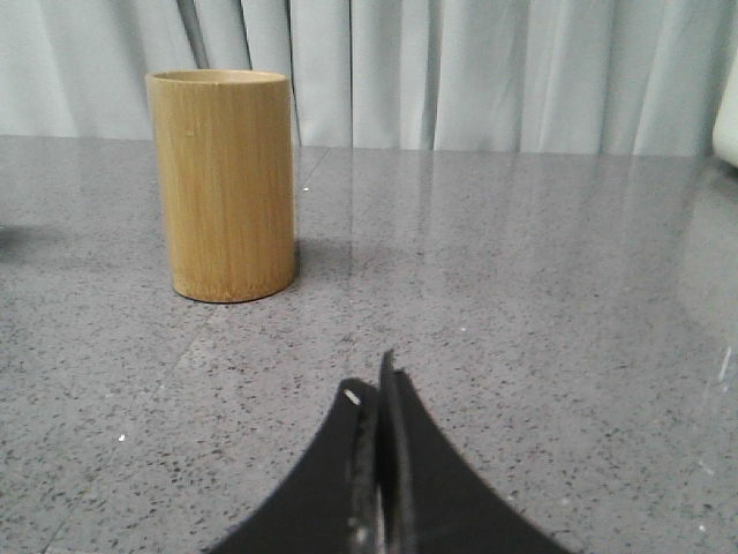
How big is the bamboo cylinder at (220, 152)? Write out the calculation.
Actual span ≈ 14.8 cm
Edges: (217, 70), (226, 301)
Span in pixels = √((226 - 217)² + (301 - 70)²) = 231 px
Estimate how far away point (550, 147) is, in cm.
73.4
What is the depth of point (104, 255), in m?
0.419
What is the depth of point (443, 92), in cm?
71.6
